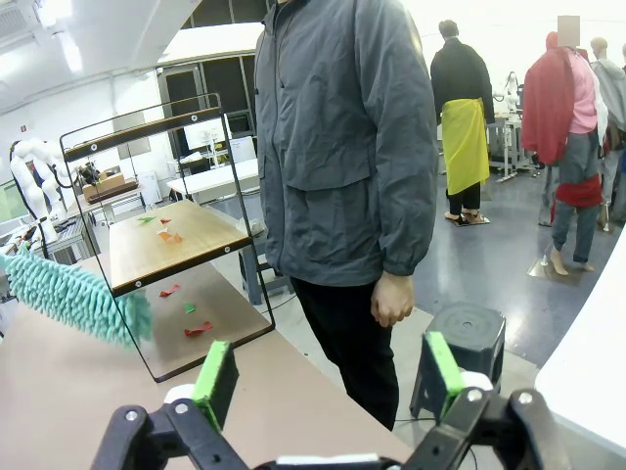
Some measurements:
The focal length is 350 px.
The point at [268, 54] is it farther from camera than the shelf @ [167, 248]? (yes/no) yes
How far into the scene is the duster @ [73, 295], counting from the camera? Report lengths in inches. approx. 17.4 inches
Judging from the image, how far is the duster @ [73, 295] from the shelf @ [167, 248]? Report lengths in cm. approx. 16.9 centimeters
